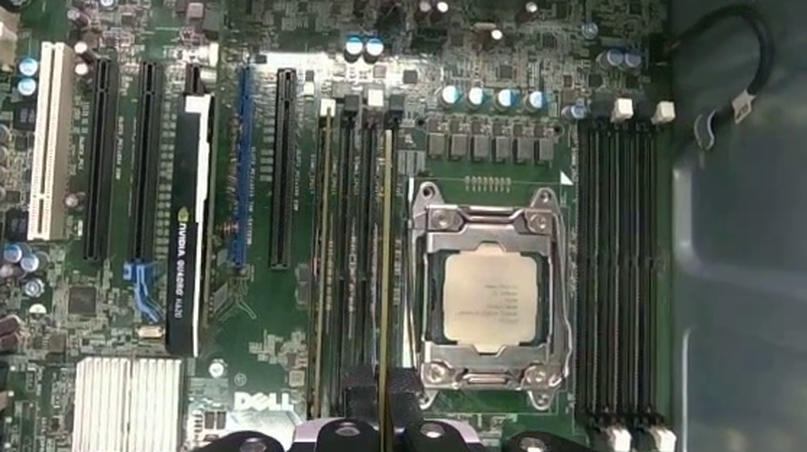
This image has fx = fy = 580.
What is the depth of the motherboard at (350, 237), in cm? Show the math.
Physical span ≈ 30.4 cm
Opposite edges: (6, 241), (667, 235)
Span in the image = √((667 − 6)² + (241 − 235)²) = 661 px
Distance = focal length × physical span / span in the image = 580 × 30.4 / 661 = 26.7 cm
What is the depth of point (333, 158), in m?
0.262
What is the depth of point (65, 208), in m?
0.253
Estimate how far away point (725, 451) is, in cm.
23.8
